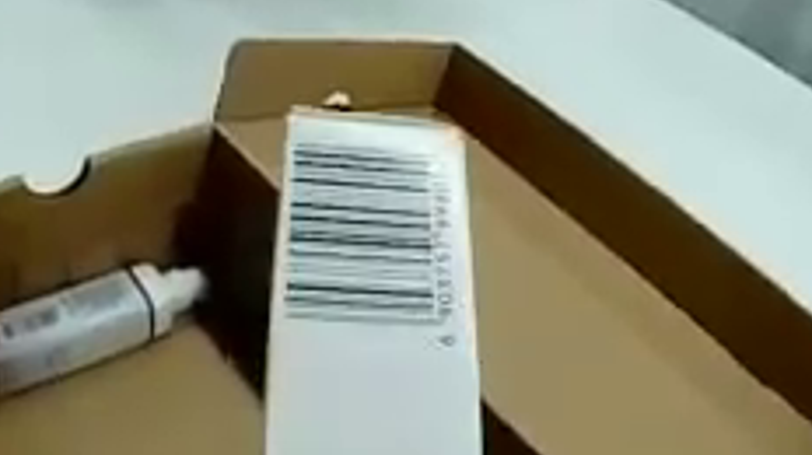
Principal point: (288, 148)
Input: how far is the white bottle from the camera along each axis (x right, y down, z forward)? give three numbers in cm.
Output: (-12.0, 7.6, 29.0)
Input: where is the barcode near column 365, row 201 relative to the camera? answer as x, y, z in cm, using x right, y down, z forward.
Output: (0.4, 0.6, 10.3)
